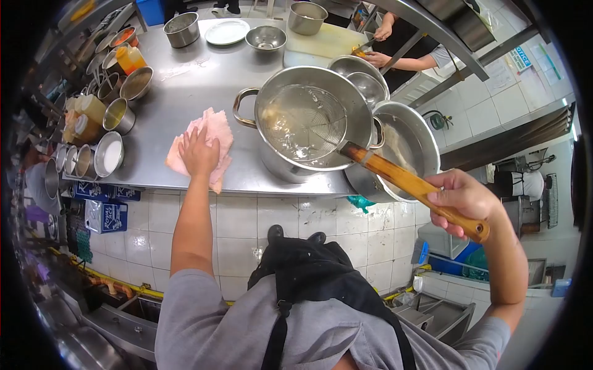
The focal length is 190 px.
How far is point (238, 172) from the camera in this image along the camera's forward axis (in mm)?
537

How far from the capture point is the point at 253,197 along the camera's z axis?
1352 millimetres

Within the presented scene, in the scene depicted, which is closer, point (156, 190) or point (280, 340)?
point (280, 340)

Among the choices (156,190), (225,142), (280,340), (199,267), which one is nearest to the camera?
(280,340)

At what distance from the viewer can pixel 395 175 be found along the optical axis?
10.76 inches

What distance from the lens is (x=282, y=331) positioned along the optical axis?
17.6cm

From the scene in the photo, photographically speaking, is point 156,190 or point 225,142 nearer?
point 225,142

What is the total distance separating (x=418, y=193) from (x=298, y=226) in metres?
1.21

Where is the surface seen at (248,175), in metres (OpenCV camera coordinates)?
(-0.140, -0.022, 0.542)

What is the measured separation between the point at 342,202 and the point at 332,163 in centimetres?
115.6

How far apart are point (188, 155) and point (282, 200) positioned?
98.0 centimetres

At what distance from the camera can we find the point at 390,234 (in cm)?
157.5

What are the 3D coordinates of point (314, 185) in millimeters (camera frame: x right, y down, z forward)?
(55, 9, 581)

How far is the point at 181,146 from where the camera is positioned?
47.4 centimetres

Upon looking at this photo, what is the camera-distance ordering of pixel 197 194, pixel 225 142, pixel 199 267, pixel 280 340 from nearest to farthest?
pixel 280 340 → pixel 199 267 → pixel 197 194 → pixel 225 142

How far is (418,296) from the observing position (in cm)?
135.6

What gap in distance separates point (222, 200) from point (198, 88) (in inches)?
36.32

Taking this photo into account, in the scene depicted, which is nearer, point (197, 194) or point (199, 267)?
point (199, 267)

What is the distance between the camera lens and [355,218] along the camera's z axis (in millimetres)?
1511

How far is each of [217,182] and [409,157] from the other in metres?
0.63

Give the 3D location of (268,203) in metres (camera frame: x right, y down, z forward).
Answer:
(-0.205, 0.152, 1.370)

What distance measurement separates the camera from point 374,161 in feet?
1.02

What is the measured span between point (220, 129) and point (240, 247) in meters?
0.98
